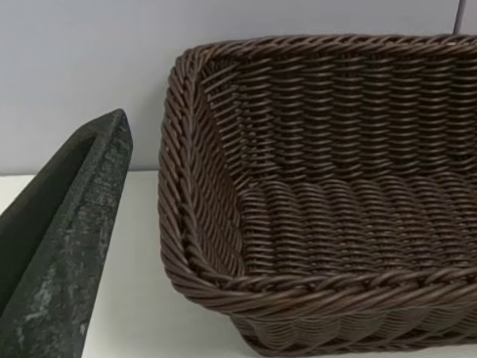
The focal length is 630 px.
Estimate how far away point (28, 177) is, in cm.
45.3
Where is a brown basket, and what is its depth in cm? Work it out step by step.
Location: (390, 214)
Endpoints: (454, 37), (472, 341)
Span in the image = √((472 − 454)² + (341 − 37)²) = 305 px
Actual span ≈ 18.8 cm
Distance = focal length × actual span / span in the image = 630 × 18.8 / 305 = 38.8 cm
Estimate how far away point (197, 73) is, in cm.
37.7
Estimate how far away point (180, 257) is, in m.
0.276
